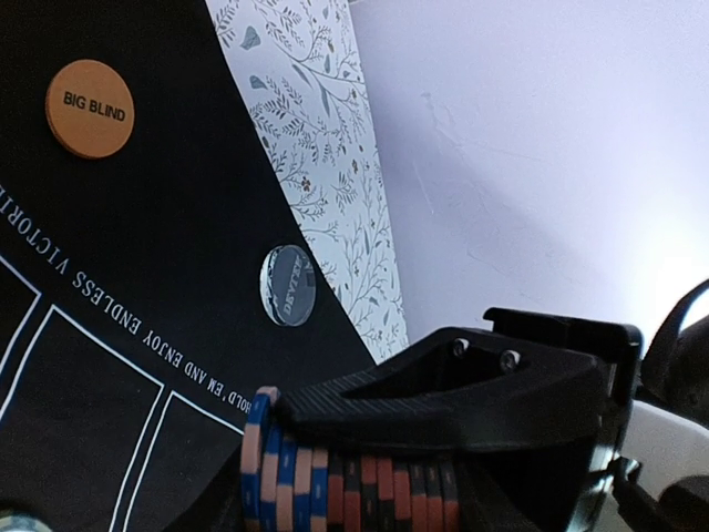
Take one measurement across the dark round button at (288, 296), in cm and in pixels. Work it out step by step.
Physical size ≈ 5.8 cm
Edges: (288, 245), (288, 325)
Size in pixels = 325 - 245 = 80 px
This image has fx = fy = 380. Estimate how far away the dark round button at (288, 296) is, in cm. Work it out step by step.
Distance = focal length · physical size / size in pixels = 380 · 5.8 / 80 = 27.6 cm
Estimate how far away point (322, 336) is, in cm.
31.7
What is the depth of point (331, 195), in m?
0.370
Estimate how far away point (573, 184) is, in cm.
48.5
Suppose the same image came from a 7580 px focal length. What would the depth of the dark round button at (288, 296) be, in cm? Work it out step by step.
Distance = focal length · physical size / size in pixels = 7580 · 5.8 / 80 = 549.5 cm
